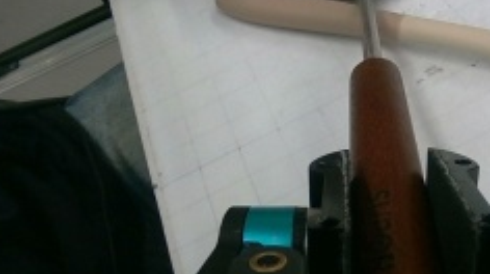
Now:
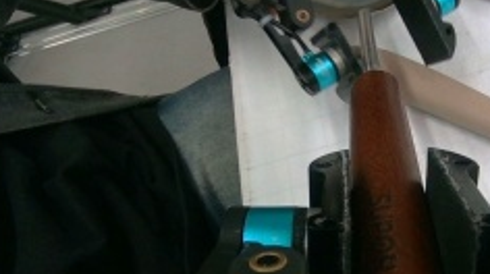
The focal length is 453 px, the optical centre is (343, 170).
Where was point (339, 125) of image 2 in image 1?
[221, 59]
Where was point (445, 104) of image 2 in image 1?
[304, 17]
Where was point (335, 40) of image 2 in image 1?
moved
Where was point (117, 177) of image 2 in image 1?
[26, 162]
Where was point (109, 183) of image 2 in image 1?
[18, 166]
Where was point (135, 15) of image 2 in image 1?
[48, 65]
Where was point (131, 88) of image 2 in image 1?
hidden
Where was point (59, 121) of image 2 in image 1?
out of view
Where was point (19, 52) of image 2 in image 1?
out of view
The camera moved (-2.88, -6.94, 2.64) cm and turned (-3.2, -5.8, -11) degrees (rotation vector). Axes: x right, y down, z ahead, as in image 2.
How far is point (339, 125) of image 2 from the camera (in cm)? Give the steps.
Same point in image 1: (221, 59)
Lens distortion: small
Corrected for the turn = (221, 59) rotated by (3.2, 5.8, 11) degrees = (293, 17)
Parallax in y = 17 - 125 = -108 px
Pixels from centre = 17 - 170 = -153 px
Depth = (focal length * move down - pixels from centre * move ahead) / parallax = (453 * (-6.94) - (-153) * 2.64) / (-108) = (-3143.82 - (-403.92)) / (-108) = -2739.9 / (-108) = 25.4 cm
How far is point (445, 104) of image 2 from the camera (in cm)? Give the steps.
Same point in image 1: (304, 17)
Lens distortion: small
Corrected for the turn = (304, 17) rotated by (3.2, 5.8, 11) degrees = (382, -12)
Parallax in y = -12 - 104 = -116 px
Pixels from centre = -12 - 170 = -182 px
Depth = (focal length * move down - pixels from centre * move ahead) / parallax = (453 * (-6.94) - (-182) * 2.64) / (-116) = (-3143.82 - (-480.48)) / (-116) = -2663.34 / (-116) = 23.0 cm
